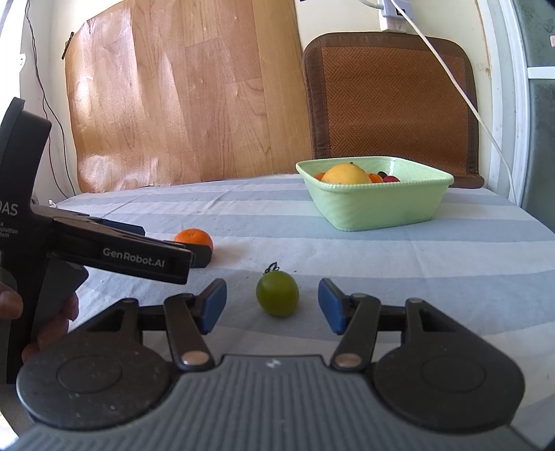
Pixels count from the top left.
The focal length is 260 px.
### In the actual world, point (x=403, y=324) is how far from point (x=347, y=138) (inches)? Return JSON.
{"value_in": 18.8}

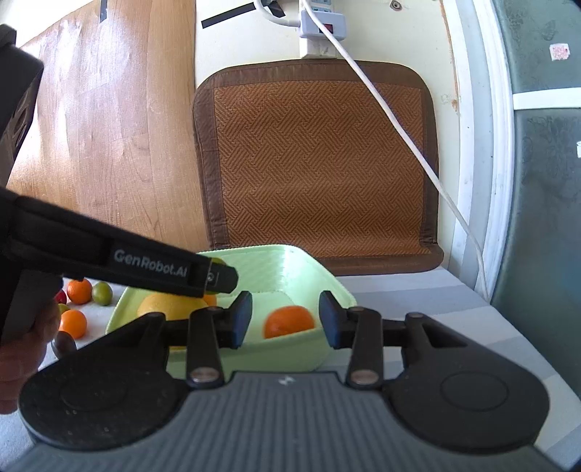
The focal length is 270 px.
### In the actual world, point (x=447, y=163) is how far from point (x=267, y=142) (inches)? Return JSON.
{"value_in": 12.0}

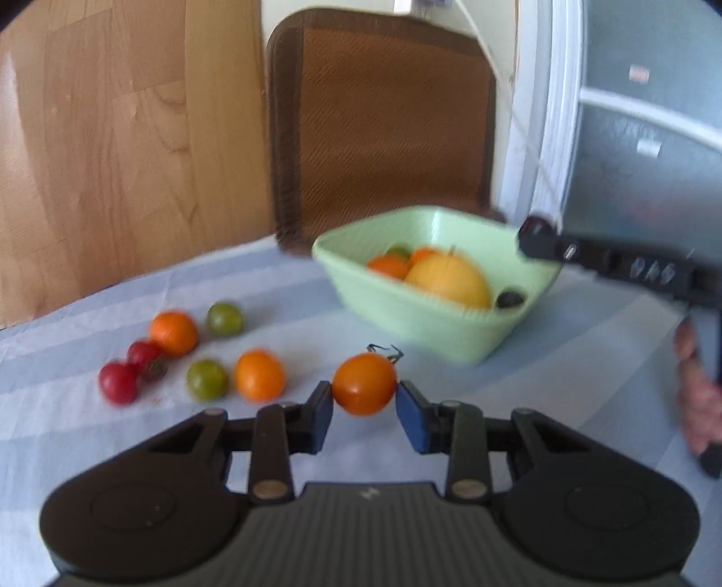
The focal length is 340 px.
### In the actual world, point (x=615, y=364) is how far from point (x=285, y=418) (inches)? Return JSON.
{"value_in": 10.2}

